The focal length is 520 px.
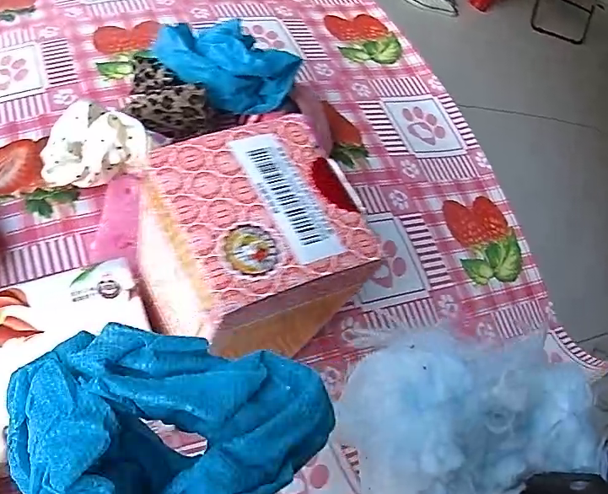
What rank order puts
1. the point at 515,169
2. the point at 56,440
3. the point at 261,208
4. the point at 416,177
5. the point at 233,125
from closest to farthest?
1. the point at 56,440
2. the point at 261,208
3. the point at 233,125
4. the point at 416,177
5. the point at 515,169

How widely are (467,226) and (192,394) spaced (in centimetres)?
40.2

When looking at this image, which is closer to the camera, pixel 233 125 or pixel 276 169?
pixel 276 169

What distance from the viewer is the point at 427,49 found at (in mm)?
1617

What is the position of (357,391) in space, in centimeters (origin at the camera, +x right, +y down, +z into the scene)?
(1.6, 4.1, 14.9)

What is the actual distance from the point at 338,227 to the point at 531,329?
294 mm

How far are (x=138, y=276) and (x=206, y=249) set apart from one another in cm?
10.4

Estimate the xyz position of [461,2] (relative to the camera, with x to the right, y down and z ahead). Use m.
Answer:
(0.696, -1.028, 1.917)

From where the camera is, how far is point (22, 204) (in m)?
0.328

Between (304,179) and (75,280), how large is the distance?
13.2 centimetres

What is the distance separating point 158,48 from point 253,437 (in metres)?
0.328

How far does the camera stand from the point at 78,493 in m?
0.076

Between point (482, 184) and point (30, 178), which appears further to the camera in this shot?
point (482, 184)

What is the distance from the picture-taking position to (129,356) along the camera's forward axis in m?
0.094

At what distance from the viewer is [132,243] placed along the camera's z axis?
32.0cm

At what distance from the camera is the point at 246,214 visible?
0.648ft

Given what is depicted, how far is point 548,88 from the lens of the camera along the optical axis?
5.959 feet

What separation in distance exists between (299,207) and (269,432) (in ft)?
0.413

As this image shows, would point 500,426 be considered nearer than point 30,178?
Yes

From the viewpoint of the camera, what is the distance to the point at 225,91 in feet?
1.169

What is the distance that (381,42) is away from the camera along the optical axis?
0.546 meters

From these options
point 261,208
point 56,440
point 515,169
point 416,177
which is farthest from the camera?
point 515,169

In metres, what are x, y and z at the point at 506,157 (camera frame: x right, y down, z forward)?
(0.615, -0.295, 1.474)
